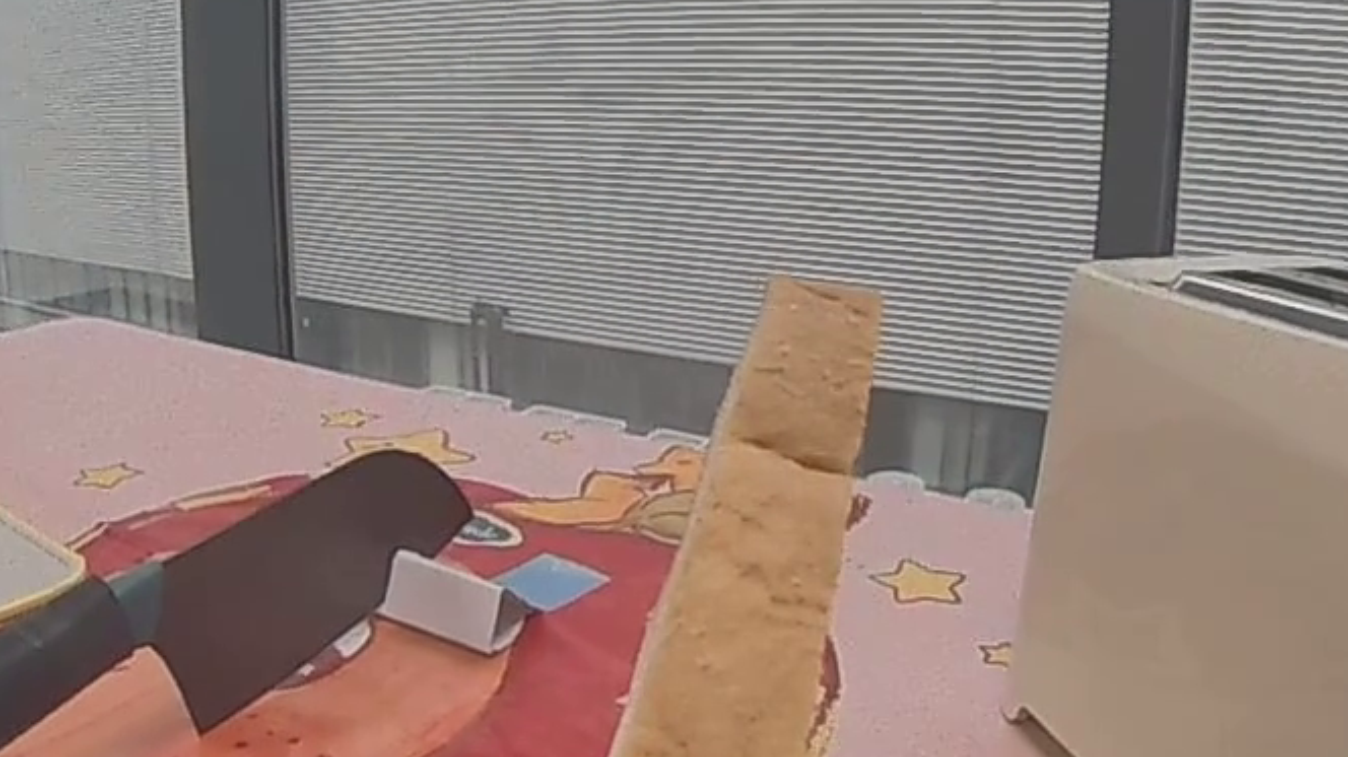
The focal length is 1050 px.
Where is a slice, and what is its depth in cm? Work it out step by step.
Location: (733, 670)
Edges: (635, 664), (822, 712)
Size in pixels = √((822 - 635)² + (712 - 664)²) = 193 px
Physical size ≈ 1.6 cm
Depth = focal length × physical size / size in pixels = 1050 × 1.6 / 193 = 8.7 cm
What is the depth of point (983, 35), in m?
1.197
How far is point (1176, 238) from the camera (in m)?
1.072
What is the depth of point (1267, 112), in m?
1.033
